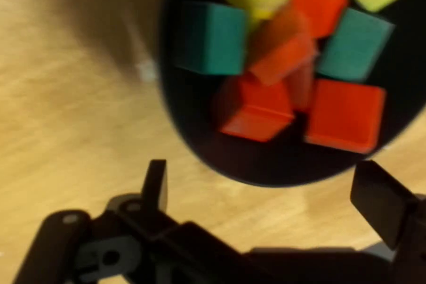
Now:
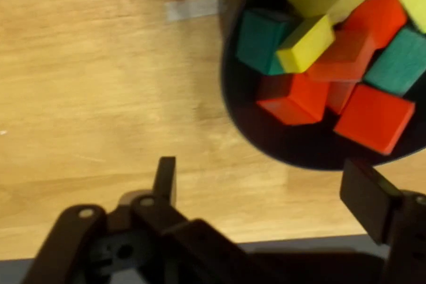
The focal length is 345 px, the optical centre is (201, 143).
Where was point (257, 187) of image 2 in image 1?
[279, 222]
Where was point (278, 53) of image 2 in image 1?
moved
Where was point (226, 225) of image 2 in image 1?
hidden
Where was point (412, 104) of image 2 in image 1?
moved
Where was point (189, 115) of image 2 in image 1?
[192, 171]
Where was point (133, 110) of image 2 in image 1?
[132, 185]
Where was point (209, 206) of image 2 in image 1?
hidden
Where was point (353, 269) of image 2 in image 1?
on the gripper
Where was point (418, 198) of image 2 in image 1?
on the gripper
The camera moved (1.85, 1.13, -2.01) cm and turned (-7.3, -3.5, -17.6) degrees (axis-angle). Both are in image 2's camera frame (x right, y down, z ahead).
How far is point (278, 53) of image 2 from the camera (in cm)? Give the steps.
Same point in image 1: it moved, so can't triangulate
Depth ≈ 20.1 cm
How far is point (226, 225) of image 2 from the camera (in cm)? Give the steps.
Same point in image 1: hidden, so can't triangulate
Depth ≈ 41.3 cm
